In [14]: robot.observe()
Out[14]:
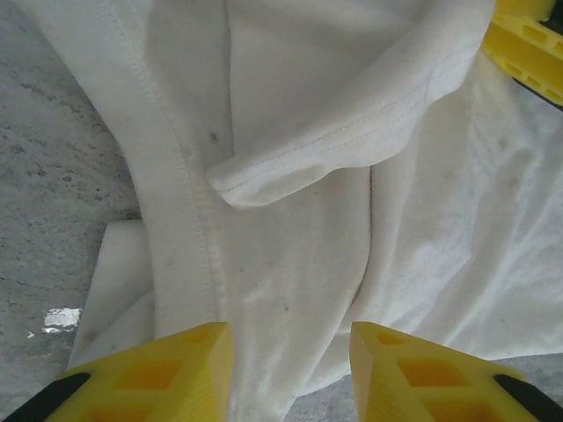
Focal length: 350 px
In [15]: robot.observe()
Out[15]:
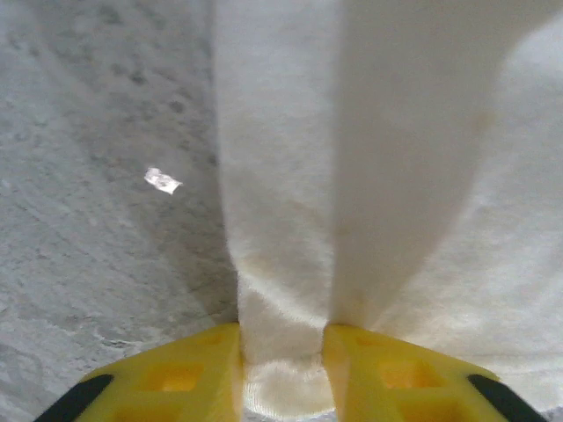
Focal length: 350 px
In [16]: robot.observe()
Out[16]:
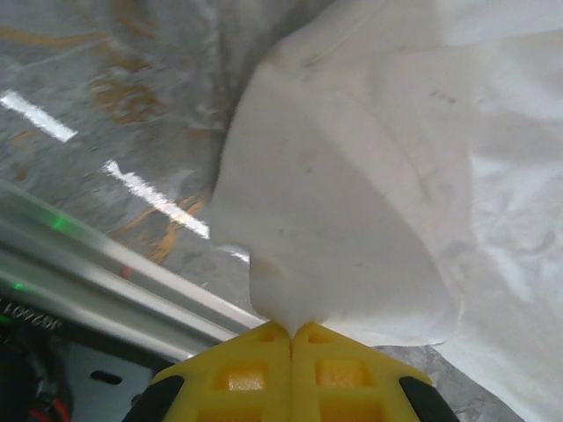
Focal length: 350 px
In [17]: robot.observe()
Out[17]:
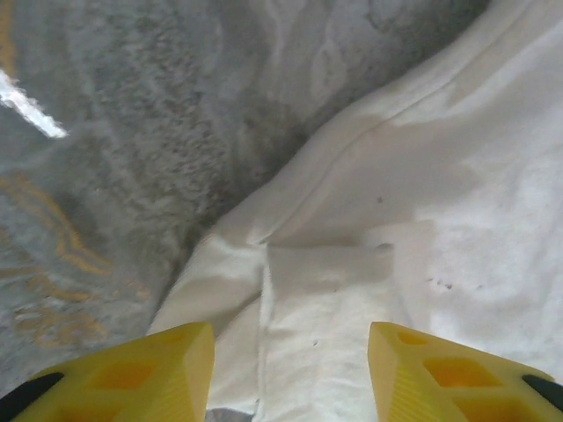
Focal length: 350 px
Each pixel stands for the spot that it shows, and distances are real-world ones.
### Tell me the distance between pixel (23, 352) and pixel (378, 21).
137 mm

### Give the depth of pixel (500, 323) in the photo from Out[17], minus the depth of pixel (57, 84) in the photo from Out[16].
49 mm

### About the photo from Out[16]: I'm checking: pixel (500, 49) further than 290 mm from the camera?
No

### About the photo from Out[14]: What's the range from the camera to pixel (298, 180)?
138 mm

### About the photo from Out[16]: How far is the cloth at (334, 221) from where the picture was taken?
173 mm

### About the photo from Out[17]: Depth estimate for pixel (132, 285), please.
101 mm

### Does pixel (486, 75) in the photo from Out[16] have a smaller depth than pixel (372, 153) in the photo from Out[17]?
No

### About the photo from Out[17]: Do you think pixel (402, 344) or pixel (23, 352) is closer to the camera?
Pixel (402, 344)

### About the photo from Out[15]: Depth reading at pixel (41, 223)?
77 mm

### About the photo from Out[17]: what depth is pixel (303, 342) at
131 mm

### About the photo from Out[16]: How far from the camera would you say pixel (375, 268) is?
186 mm

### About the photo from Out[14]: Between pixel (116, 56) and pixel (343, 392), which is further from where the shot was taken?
Pixel (343, 392)

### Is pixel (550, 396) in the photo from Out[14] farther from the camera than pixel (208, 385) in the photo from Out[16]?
Yes

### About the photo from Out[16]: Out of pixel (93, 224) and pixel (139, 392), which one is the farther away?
Pixel (139, 392)

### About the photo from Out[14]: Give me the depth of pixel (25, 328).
132 mm

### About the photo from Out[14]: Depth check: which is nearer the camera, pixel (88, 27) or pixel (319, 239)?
Pixel (88, 27)

